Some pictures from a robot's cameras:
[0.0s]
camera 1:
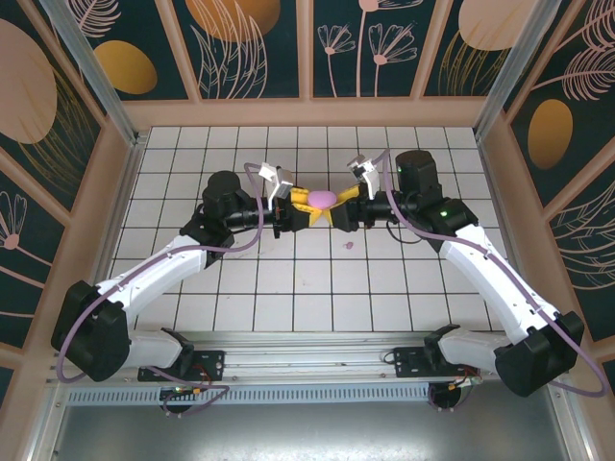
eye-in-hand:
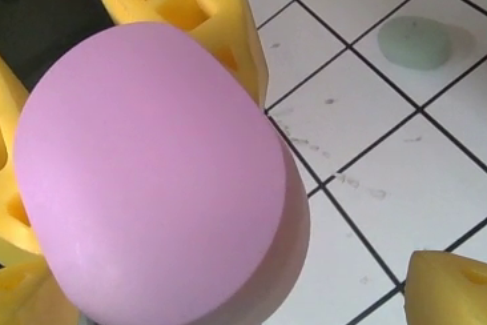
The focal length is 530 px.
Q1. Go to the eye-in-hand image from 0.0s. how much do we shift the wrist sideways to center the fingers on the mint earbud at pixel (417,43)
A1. Probably 150 mm right.

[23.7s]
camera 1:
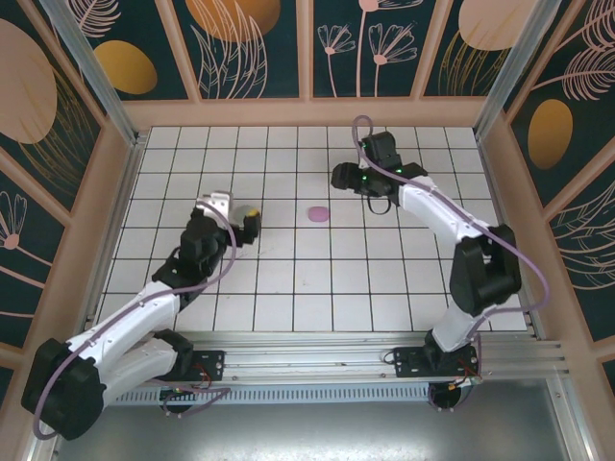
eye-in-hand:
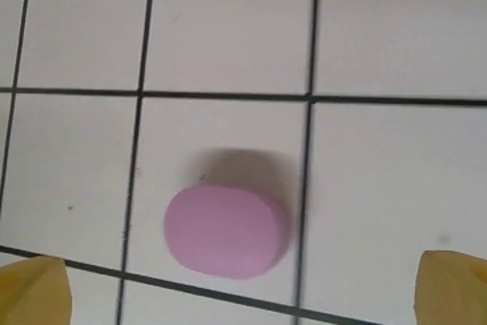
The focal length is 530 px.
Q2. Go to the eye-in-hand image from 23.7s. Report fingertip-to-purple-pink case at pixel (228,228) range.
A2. I'd put it at 147 mm.

